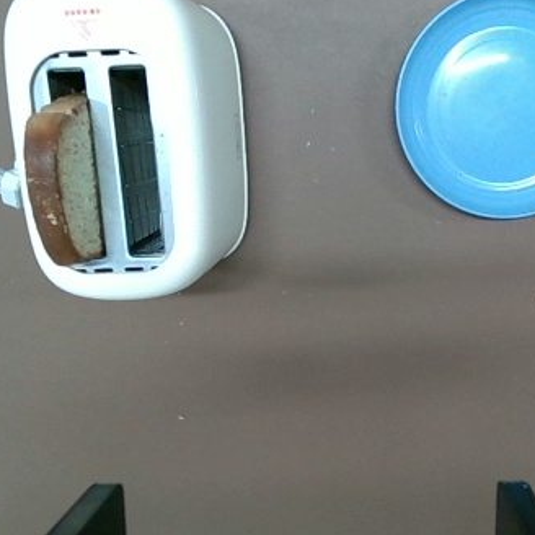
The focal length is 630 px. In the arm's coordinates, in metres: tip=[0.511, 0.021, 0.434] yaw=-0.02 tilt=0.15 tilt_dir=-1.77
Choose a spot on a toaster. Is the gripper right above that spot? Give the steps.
Toaster: pixel (106, 36)
Where the gripper would land: (354, 211)
Offset right in the picture ~ -0.154 m
Offset up in the picture ~ 0.144 m
Picture right, in the arm's axes = (cos(yaw), sin(yaw)) = (cos(-0.02), sin(-0.02)) = (1.000, -0.020)
Picture up, in the arm's axes = (-sin(yaw), cos(yaw)) = (0.020, 1.000)
Move = offset right * picture right + offset up * picture up = -0.154 * (1.000, -0.020) + 0.144 * (0.020, 1.000) = (-0.151, 0.147) m
New position = tip + move = (0.511, 0.021) + (-0.151, 0.147) = (0.360, 0.168) m
Length of the move = sqrt((-0.151)**2 + 0.147**2) = 0.211 m
Lined up (within 0.02 m)? 0.211 >= 0.02, so no
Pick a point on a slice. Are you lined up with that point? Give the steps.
Slice: pixel (59, 134)
Where the gripper would land: (354, 211)
Offset right in the picture ~ -0.171 m
Offset up in the picture ~ 0.084 m
Picture right, in the arm's axes = (cos(yaw), sin(yaw)) = (cos(-0.02), sin(-0.02)) = (1.000, -0.020)
Picture up, in the arm's axes = (-sin(yaw), cos(yaw)) = (0.020, 1.000)
Move = offset right * picture right + offset up * picture up = -0.171 * (1.000, -0.020) + 0.084 * (0.020, 1.000) = (-0.169, 0.087) m
New position = tip + move = (0.511, 0.021) + (-0.169, 0.087) = (0.342, 0.108) m
Length of the move = sqrt((-0.169)**2 + 0.087**2) = 0.190 m
Lined up (within 0.02 m)? 0.190 >= 0.02, so no
